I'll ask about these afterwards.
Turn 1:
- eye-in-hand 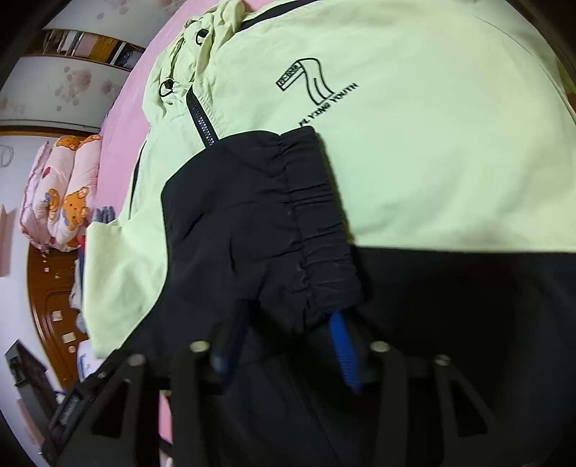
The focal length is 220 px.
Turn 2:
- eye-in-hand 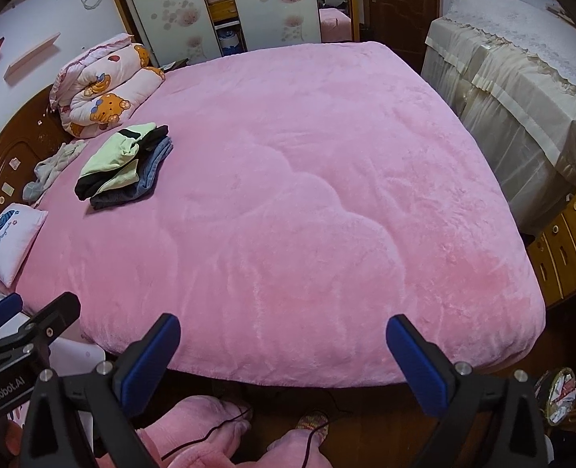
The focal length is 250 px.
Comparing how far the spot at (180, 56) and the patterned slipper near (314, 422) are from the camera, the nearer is the patterned slipper near (314, 422).
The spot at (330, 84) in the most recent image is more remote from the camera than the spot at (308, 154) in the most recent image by 22.2 cm.
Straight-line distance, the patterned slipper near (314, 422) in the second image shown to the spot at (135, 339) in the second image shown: 61.7 cm.
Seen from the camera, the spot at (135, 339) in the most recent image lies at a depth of 39.9 cm.
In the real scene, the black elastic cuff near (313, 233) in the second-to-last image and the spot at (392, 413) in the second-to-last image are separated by 8.3 cm, point to point.
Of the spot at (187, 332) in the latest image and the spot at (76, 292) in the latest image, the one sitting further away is the spot at (76, 292) in the latest image.
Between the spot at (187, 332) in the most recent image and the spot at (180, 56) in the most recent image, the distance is 252.1 cm.
